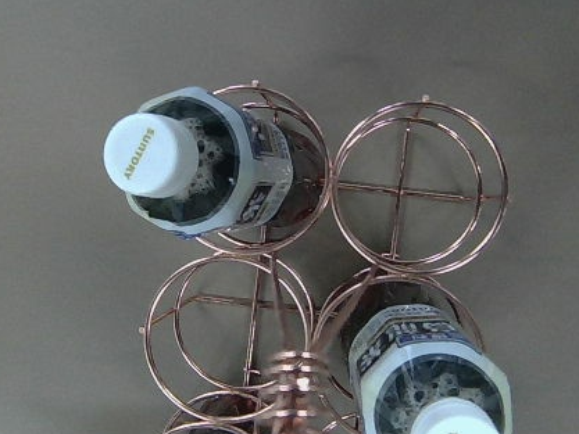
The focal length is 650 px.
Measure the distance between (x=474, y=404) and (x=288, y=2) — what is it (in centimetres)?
29.7

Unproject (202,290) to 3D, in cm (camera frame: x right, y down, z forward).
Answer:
(-6.0, 5.1, 44.5)

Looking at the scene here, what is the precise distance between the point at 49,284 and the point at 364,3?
292mm

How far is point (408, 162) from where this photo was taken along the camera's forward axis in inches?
16.94

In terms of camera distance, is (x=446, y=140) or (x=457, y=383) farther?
(x=446, y=140)

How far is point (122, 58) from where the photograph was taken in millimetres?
446

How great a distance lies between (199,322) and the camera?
445 millimetres

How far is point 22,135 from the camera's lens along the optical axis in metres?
0.454

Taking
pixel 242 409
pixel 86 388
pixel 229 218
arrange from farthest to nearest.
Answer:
pixel 86 388 → pixel 242 409 → pixel 229 218

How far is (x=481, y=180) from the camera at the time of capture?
41.5 centimetres

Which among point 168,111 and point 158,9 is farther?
point 158,9

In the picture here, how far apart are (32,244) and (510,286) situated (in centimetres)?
32.9

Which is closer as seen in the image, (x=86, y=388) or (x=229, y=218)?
(x=229, y=218)

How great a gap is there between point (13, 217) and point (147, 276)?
107mm

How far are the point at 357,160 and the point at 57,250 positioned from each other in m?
0.219

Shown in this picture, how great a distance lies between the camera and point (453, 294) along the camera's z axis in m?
0.424

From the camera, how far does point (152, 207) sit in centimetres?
26.4

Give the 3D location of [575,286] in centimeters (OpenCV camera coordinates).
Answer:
(18.4, 4.5, 42.1)

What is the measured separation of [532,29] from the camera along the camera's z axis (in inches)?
16.57

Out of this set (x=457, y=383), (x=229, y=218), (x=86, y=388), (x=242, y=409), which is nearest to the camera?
(x=457, y=383)

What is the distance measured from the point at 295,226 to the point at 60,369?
7.78 inches

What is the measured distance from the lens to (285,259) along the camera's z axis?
43.9cm

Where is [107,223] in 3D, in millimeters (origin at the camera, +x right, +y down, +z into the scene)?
(-127, 5, 450)
